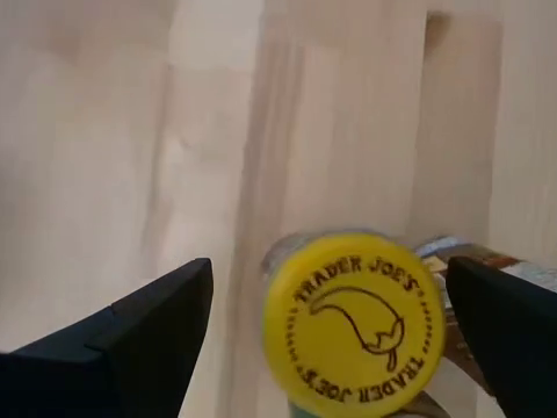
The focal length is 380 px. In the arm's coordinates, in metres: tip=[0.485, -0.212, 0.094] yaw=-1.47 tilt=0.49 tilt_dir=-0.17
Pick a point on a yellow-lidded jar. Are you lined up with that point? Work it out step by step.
Yellow-lidded jar: pixel (354, 325)
Spot straight below the gripper: (325, 278)
Error right in the image ≈ 0.004 m
Error up in the image ≈ -0.010 m
Image right, in the arm's axes = (cos(yaw), sin(yaw)) = (cos(-1.47), sin(-1.47)) = (0.101, -0.995)
Image up, in the arm's axes = (-sin(yaw), cos(yaw)) = (0.995, 0.101)
Move = error right * image right + error up * image up = 0.004 * (0.101, -0.995) + (-0.010) * (0.995, 0.101) = (-0.010, -0.005) m
Target = tip + move = (0.485, -0.212) + (-0.010, -0.005) = (0.475, -0.217) m
Distance to move = sqrt((-0.010)^2 + (-0.005)^2) = 0.011 m
Lined up (within 0.02 m)? 0.011 < 0.02, so yes
